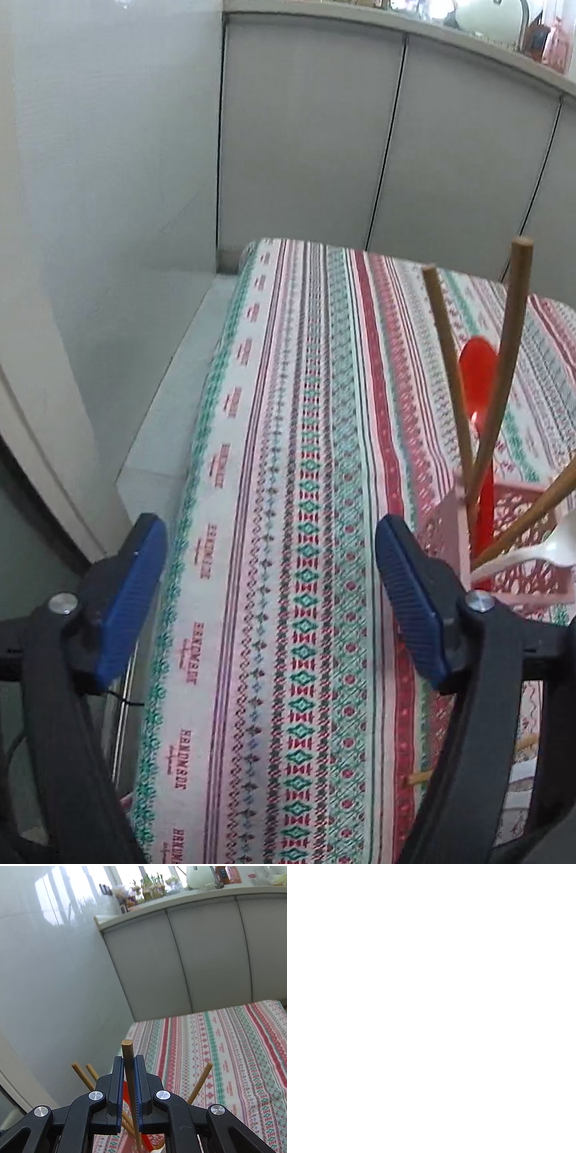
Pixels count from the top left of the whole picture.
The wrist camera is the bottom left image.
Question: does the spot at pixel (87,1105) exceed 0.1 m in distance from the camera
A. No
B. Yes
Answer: A. No

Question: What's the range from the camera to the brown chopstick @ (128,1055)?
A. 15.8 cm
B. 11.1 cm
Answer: B. 11.1 cm

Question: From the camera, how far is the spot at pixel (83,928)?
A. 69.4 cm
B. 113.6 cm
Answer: A. 69.4 cm

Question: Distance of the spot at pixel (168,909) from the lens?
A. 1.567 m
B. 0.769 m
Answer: B. 0.769 m

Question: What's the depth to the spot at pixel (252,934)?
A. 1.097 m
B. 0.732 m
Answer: B. 0.732 m

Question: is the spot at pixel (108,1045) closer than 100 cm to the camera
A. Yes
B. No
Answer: A. Yes

